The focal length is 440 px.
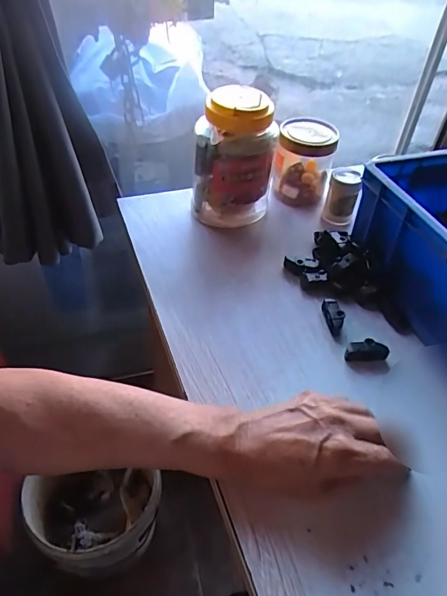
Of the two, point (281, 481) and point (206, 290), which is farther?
point (206, 290)

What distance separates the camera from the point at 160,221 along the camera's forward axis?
0.648 metres

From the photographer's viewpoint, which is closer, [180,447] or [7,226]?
[180,447]

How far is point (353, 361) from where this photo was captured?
489 mm

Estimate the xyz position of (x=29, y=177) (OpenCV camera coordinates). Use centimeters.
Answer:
(-27.6, -17.0, 63.2)

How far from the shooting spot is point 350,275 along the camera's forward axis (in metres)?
0.558

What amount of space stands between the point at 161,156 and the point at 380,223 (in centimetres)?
74.3

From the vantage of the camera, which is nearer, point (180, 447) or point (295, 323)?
point (180, 447)

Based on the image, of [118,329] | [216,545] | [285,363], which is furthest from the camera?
[118,329]

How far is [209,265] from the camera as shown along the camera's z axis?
59.4 cm

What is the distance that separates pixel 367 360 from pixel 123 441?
0.274 metres

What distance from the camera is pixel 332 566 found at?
349 mm

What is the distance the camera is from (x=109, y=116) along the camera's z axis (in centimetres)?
101.6

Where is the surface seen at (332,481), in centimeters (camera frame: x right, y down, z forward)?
(8.7, 14.7, 35.6)

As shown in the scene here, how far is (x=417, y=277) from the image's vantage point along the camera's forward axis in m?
0.506

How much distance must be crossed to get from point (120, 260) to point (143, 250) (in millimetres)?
678

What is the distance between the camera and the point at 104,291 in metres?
1.347

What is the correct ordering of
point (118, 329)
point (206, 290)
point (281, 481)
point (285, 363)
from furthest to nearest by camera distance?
point (118, 329)
point (206, 290)
point (285, 363)
point (281, 481)

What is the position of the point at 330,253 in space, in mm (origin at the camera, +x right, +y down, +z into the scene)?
(141, -58, 590)

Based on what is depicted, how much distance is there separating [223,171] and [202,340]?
23.4 cm

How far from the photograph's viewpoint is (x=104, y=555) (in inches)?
32.33

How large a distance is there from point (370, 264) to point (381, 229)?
0.153 feet

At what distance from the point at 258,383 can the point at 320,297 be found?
0.519 feet
